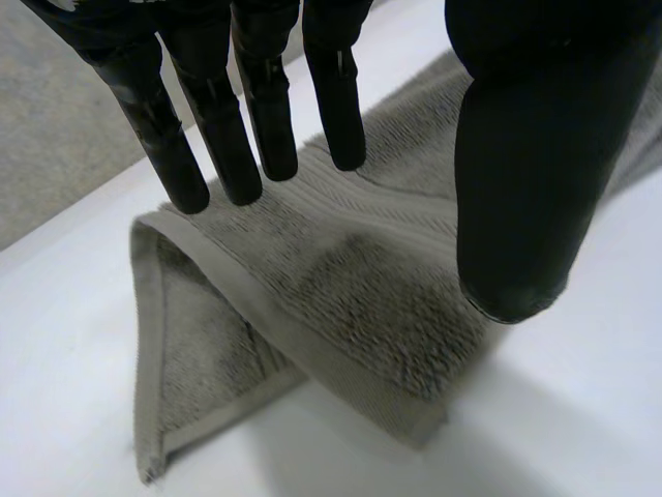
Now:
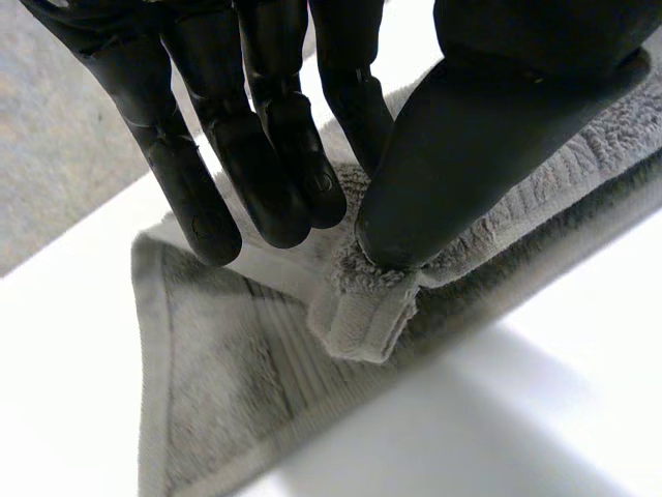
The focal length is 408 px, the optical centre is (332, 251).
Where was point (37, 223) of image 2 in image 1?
[34, 202]
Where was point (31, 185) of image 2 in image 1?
[29, 166]
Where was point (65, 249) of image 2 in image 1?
[61, 228]
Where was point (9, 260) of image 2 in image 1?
[5, 237]
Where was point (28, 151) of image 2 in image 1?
[27, 132]
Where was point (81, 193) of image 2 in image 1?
[77, 175]
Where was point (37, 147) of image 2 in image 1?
[36, 129]
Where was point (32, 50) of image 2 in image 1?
[33, 33]
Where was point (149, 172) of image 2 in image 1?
[144, 157]
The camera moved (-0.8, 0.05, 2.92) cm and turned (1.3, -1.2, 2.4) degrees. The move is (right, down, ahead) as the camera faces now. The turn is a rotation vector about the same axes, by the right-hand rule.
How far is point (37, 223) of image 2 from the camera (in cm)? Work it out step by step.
Same point in image 1: (34, 202)
Lens distortion: small
Without the rotation = (34, 202) rotated by (-1.3, 1.2, -2.4) degrees = (46, 224)
Disparity in x = 46 − 37 = 9 px, too small to triangulate
Depth by eye ≈ 58.9 cm
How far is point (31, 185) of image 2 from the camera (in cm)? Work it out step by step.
Same point in image 1: (29, 166)
Lens distortion: small
Without the rotation = (29, 166) rotated by (-1.3, 1.2, -2.4) degrees = (40, 189)
Disparity in x = 40 − 31 = 9 px, too small to triangulate
Depth by eye ≈ 57.3 cm
